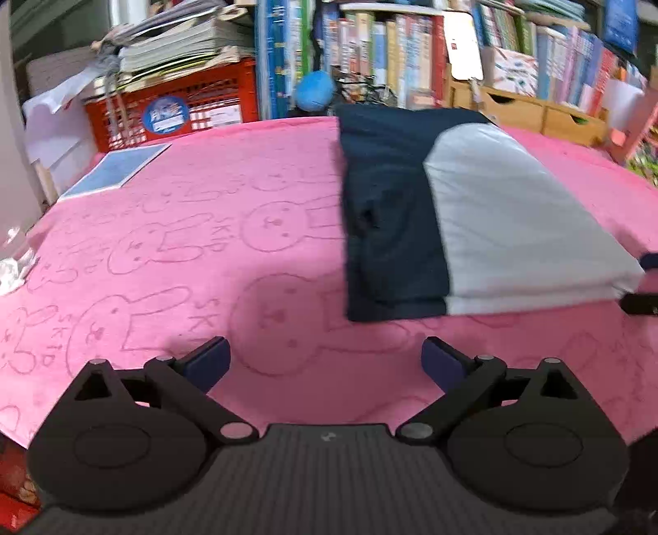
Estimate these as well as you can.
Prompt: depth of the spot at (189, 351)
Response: 166 millimeters

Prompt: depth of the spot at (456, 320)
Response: 174 millimeters

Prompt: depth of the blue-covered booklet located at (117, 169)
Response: 419 millimeters

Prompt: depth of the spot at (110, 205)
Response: 321 millimeters

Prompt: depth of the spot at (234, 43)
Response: 406 millimeters

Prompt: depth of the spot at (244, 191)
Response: 311 millimeters

